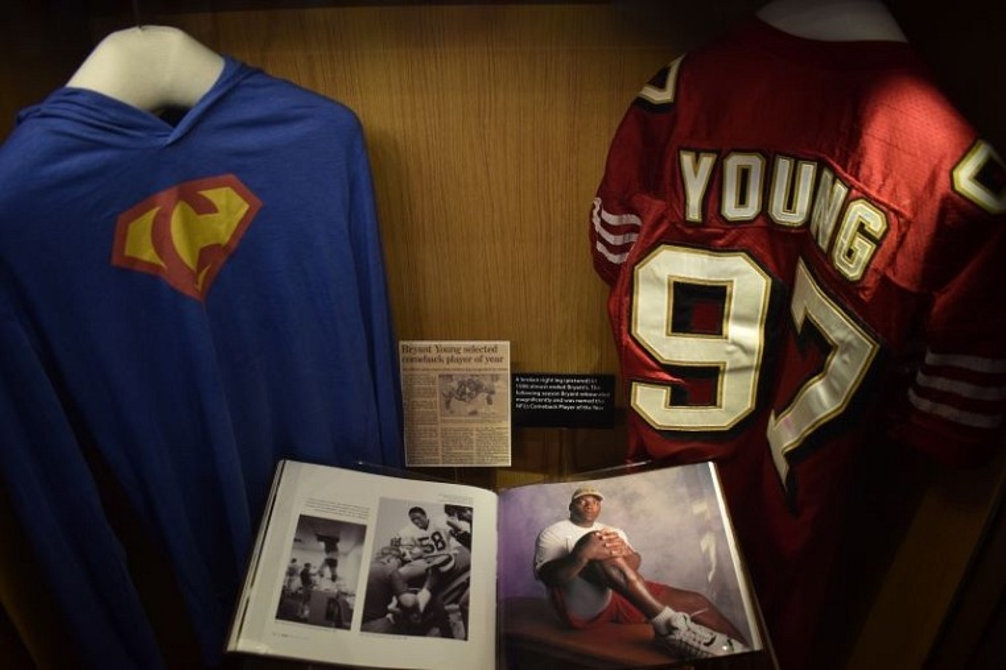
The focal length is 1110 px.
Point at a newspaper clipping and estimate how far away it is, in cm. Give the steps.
Position in the image: (456, 402)
Edge pixels: (446, 342), (466, 464)
Size in the image = √((466 − 446)² + (464 − 342)²) = 124 px
True size ≈ 15.0 cm
Depth = focal length × true size / size in the image = 1110 × 15.0 / 124 = 134.3 cm
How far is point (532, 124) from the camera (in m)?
1.207
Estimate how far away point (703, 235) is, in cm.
109.6
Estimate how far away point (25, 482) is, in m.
1.044
